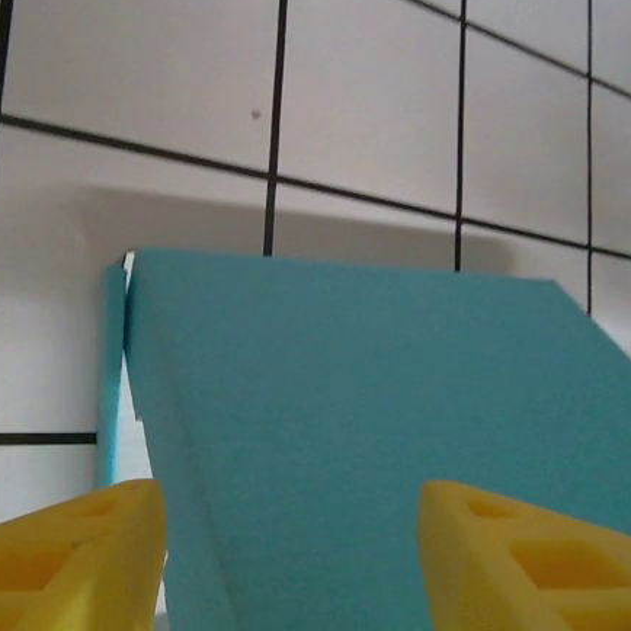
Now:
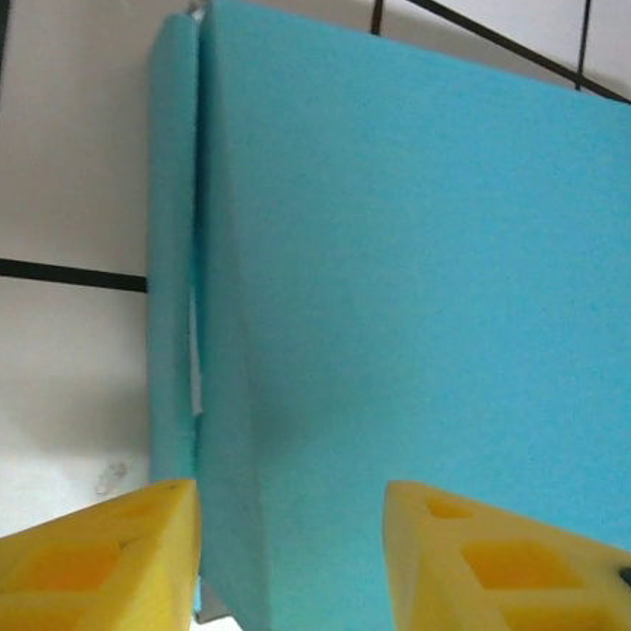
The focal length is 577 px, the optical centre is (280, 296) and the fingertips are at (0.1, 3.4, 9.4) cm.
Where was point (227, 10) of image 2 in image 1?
[152, 257]
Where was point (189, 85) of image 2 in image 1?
[120, 317]
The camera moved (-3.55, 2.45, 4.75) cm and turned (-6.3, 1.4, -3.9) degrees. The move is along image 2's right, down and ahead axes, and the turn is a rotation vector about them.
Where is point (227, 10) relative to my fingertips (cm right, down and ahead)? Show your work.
In image 1: (152, 257)
Lens distortion: small
Corrected for the turn = (152, 257) rotated by (6.3, -1.4, 3.9) degrees = (140, 183)
Shift in y = 183 - 10 = 173 px
Pixels from centre = 183 - 296 = -113 px
Depth = (focal length * move down - pixels from centre * move ahead) / shift = (577 * 2.45 - (-113) * 4.75) / 173 = (1413.65 - (-536.75)) / 173 = 1950.4 / 173 = 11.3 cm
Right of the camera = (x - centre x) * depth / focal length = (227 - 280) * 11.3 / 577 = -1.0 cm
Down from the camera = (y - centre y) * depth / focal length = (10 - 296) * 11.3 / 577 = -5.6 cm
Offset = (right, down, depth) - fingertips = (-1.0, -5.6, 11.3) - (0.1, 3.4, 9.4) = (-1.1, -9.0, 1.9) cm
Between the fingers? no
